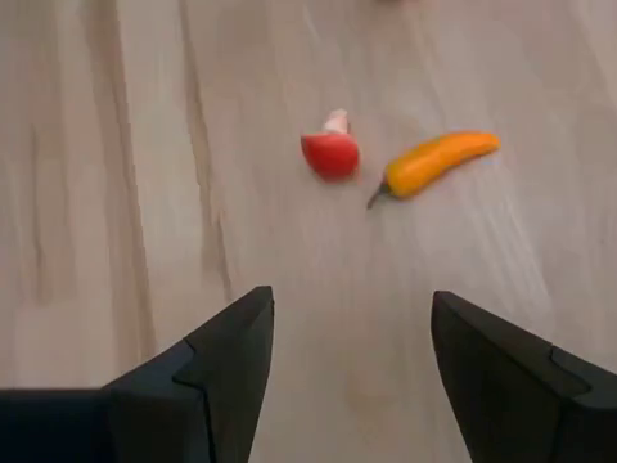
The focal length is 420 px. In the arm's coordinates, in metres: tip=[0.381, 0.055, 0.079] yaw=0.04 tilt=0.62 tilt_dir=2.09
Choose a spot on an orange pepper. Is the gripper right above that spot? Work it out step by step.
Orange pepper: at (435, 162)
Spot straight below the gripper: (397, 309)
Offset right in the image ≈ 0.018 m
Offset up in the image ≈ 0.061 m
Image right, in the arm's axes = (cos(yaw), sin(yaw)) = (cos(0.04), sin(0.04)) = (0.999, 0.040)
Image up, in the arm's axes = (-sin(yaw), cos(yaw)) = (-0.040, 0.999)
Move = offset right × image right + offset up × image up = 0.018 × (0.999, 0.040) + 0.061 × (-0.040, 0.999) = (0.016, 0.062) m
Target = tip + move = (0.381, 0.055) + (0.016, 0.062) = (0.397, 0.117) m
Distance to move = √(0.016² + 0.062²) = 0.064 m
Lined up (within 0.02 m)? 0.064 ≥ 0.02, so no
